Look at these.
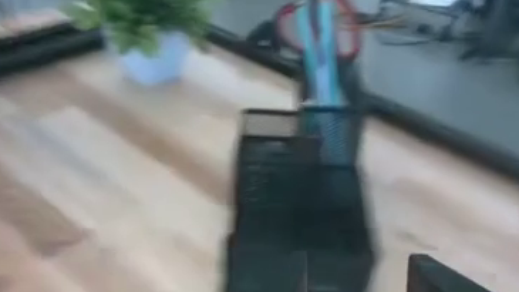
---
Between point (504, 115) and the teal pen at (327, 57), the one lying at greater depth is point (504, 115).
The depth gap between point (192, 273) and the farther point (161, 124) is 167 millimetres.
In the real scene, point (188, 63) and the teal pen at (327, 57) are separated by 280 millimetres, point to point.
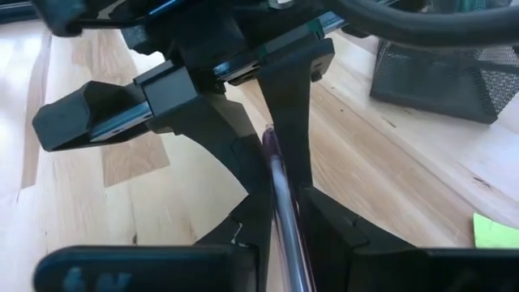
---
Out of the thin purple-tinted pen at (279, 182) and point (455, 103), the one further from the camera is point (455, 103).
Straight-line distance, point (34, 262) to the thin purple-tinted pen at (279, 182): 149 millimetres.
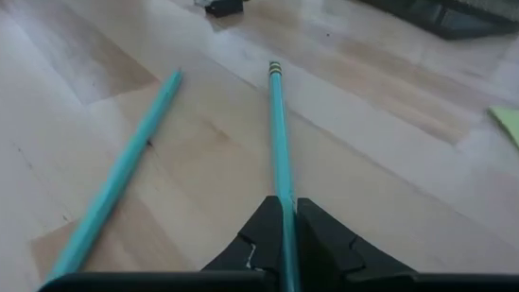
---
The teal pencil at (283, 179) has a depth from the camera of 120 millimetres.
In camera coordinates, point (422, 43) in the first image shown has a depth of 2945 millimetres.
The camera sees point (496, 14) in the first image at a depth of 2811 millimetres.
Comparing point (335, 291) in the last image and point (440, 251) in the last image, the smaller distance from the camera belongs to point (335, 291) in the last image.
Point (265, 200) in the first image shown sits 401 millimetres from the camera.
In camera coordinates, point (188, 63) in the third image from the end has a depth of 639 millimetres.
